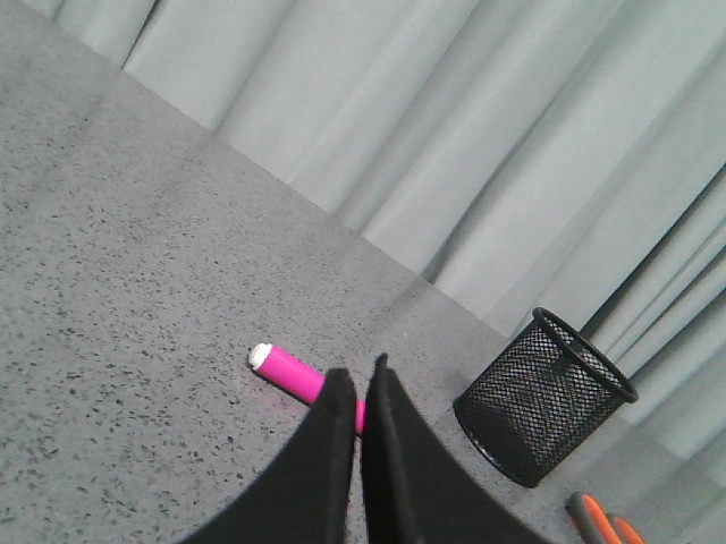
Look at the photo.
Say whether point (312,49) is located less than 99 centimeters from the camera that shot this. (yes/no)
Yes

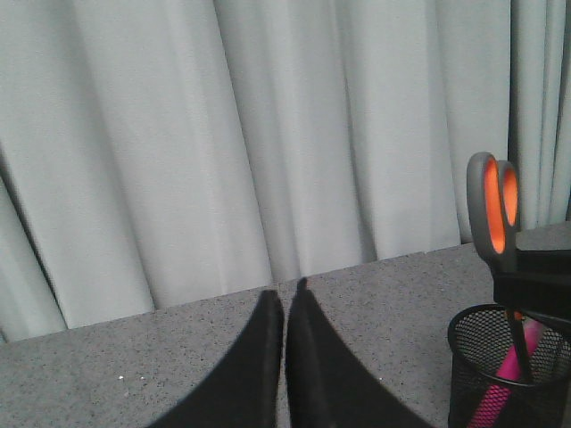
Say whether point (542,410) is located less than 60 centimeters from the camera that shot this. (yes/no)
Yes

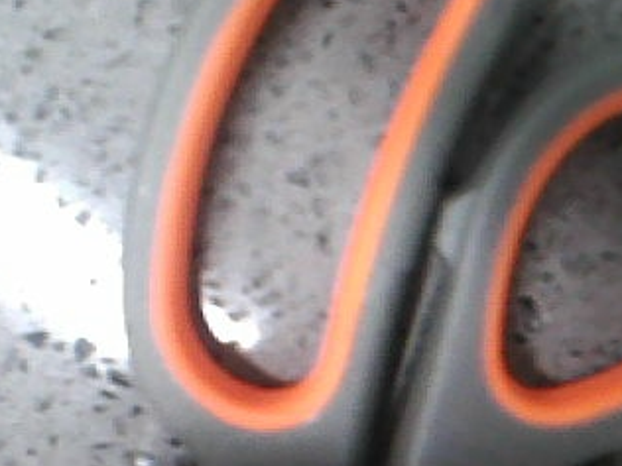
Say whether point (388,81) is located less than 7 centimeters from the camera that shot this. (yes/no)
No

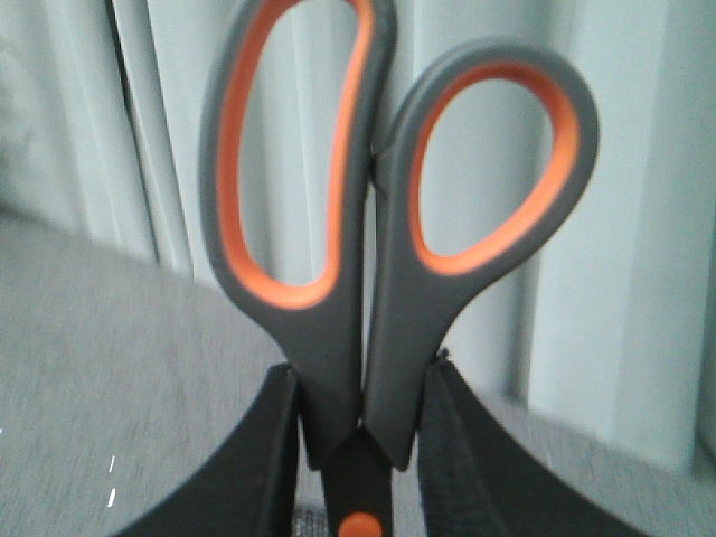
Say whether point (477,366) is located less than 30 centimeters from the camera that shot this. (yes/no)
No

